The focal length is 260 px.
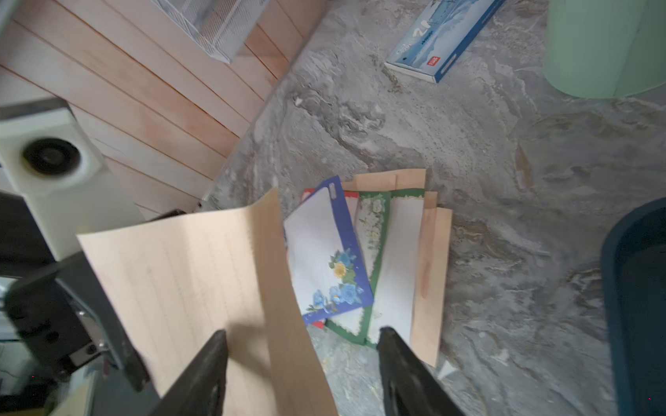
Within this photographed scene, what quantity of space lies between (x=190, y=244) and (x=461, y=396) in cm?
28.4

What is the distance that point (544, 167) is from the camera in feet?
0.941

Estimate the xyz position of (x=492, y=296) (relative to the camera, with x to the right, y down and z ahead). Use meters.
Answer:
(0.151, 0.079, 0.275)

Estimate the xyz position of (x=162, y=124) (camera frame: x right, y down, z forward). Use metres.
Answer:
(-0.394, -0.179, 0.559)

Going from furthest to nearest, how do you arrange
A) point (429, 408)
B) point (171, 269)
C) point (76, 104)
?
1. point (76, 104)
2. point (171, 269)
3. point (429, 408)

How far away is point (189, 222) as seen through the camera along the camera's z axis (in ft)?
0.275

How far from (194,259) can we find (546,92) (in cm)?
38.1

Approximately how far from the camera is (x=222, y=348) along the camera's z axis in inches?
3.34

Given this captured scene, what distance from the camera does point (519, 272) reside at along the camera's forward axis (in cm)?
27.1

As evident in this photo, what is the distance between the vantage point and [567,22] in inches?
9.74

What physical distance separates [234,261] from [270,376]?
4.0 cm

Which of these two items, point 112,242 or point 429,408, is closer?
point 429,408

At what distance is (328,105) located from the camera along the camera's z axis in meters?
0.497

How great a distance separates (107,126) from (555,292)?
2.445 ft

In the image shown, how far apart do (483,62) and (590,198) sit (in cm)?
19.7

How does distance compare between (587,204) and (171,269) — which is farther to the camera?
(587,204)

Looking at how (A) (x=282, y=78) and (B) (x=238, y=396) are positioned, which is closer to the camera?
(B) (x=238, y=396)

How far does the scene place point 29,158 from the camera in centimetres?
10.9

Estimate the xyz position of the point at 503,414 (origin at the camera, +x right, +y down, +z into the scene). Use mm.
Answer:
(141, 161, 246)

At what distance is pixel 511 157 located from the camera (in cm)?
30.5

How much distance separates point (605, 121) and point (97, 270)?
40.5 cm

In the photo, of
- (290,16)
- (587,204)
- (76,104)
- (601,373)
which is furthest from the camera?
(290,16)

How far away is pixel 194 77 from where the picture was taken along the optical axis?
21.91 inches
